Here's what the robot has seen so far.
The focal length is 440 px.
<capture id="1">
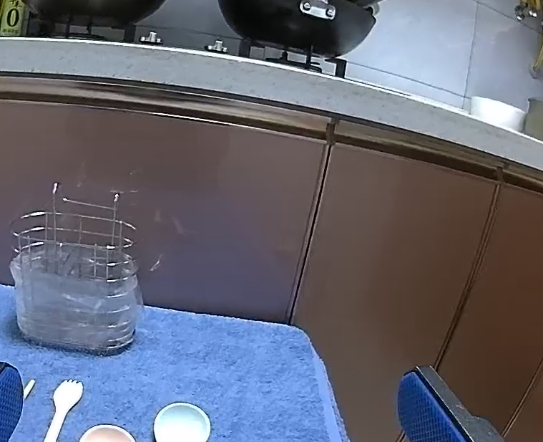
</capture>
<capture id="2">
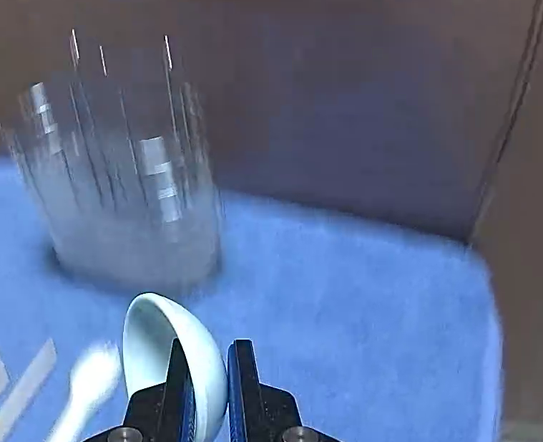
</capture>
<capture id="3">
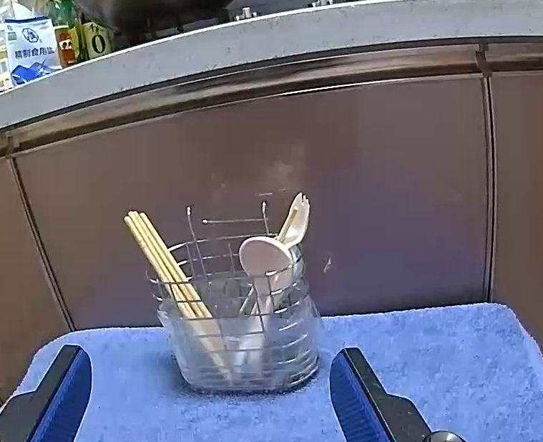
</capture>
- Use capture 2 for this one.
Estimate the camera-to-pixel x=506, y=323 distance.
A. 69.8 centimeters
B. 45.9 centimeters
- B.
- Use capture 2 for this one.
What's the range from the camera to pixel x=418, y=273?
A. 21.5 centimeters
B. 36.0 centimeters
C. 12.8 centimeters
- B.
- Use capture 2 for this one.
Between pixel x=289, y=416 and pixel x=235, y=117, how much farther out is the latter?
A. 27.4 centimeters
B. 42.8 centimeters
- A.
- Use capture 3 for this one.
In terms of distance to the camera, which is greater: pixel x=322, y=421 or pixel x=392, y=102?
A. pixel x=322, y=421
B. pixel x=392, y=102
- B.
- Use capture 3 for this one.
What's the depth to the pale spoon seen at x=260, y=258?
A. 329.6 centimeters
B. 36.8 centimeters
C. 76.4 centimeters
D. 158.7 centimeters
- B.
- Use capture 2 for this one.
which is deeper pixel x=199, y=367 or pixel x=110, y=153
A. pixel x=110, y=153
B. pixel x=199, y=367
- A.
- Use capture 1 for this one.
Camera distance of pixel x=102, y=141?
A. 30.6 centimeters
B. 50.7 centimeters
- B.
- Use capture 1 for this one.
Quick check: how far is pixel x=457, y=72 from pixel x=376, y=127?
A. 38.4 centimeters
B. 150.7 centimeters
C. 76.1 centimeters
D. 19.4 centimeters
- C.
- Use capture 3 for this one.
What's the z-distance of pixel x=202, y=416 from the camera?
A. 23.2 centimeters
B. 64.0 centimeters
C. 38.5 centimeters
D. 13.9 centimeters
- C.
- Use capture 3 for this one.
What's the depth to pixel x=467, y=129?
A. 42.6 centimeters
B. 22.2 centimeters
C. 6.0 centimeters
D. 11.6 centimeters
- A.
